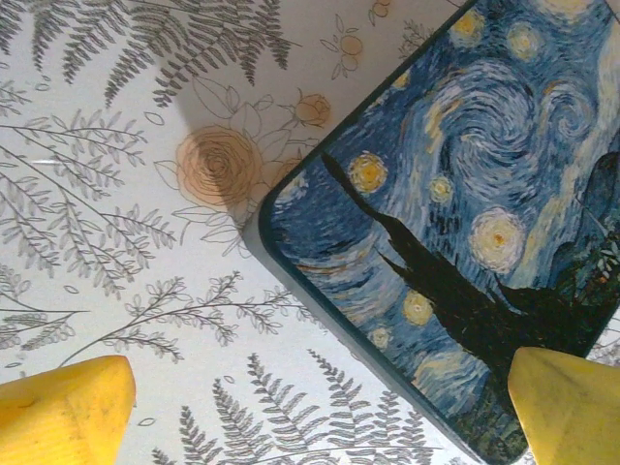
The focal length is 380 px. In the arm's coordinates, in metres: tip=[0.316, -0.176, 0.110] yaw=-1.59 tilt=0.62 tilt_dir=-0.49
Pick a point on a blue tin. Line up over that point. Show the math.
Blue tin: at (455, 194)
Spot straight below the gripper: (258, 322)
Error right in the picture ≈ 0.055 m
Error up in the picture ≈ 0.050 m
Picture right, in the arm's axes = (cos(yaw), sin(yaw)) = (cos(-1.59), sin(-1.59)) = (-0.019, -1.000)
Picture up, in the arm's axes = (-sin(yaw), cos(yaw)) = (1.000, -0.019)
Move = error right × picture right + error up × picture up = 0.055 × (-0.019, -1.000) + 0.050 × (1.000, -0.019) = (0.049, -0.056) m
Goal = tip + move = (0.316, -0.176) + (0.049, -0.056) = (0.365, -0.232) m
Distance to move = √(0.049² + (-0.056)²) = 0.074 m
Lined up already (within 0.02 m)? 0.074 ≥ 0.02, so no
